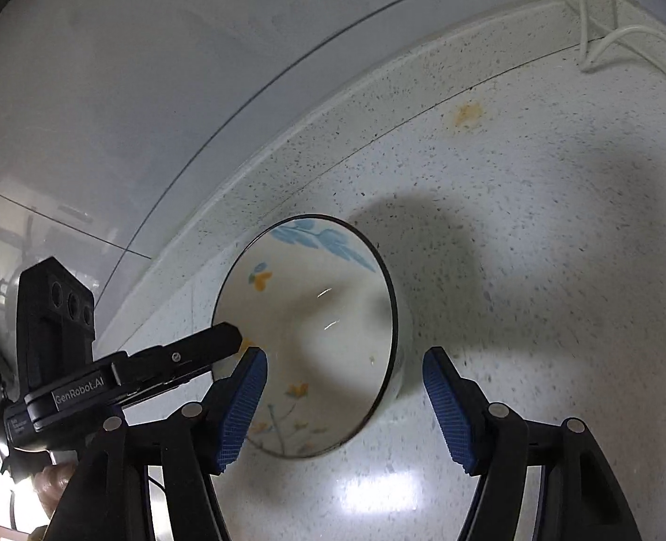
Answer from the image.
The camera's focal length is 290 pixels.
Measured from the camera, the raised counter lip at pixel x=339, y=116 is 21.8 centimeters away.
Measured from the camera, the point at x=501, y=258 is 15.3 centimeters away.
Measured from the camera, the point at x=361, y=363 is 17.6 centimeters away.
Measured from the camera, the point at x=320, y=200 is 25.8 centimeters away.
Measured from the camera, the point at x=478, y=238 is 16.5 centimeters away.
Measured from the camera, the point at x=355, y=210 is 23.0 centimeters away.
